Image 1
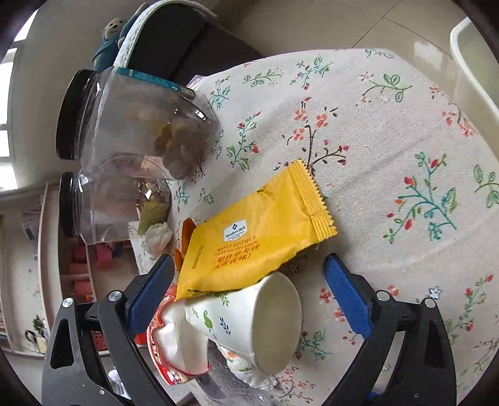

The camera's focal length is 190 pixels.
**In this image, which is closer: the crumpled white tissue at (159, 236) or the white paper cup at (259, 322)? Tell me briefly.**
It's the white paper cup.

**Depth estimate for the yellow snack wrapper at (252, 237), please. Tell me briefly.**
Maybe 10.6 cm.

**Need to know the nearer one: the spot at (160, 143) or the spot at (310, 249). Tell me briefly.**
The nearer one is the spot at (310, 249).

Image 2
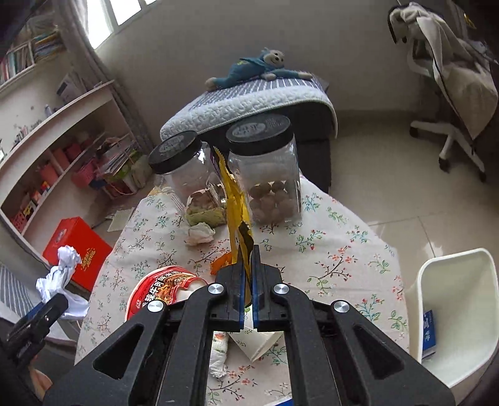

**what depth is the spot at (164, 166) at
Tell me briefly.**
That's 25.6 cm.

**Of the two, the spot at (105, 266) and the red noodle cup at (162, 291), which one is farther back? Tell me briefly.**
I think the spot at (105, 266).

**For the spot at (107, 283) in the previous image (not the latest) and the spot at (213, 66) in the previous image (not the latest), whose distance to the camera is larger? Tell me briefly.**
The spot at (107, 283) in the previous image (not the latest) sits farther back.

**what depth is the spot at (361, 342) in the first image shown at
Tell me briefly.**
Looks like 7.6 cm.

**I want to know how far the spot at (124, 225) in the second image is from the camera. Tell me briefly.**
Roughly 92.2 cm from the viewpoint.

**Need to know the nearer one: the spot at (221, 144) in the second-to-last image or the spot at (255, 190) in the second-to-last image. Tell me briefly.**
The spot at (255, 190) in the second-to-last image is in front.

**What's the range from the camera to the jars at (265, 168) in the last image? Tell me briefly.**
24.9 cm or so.

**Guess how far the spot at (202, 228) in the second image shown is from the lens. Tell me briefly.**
32.0 cm, roughly.

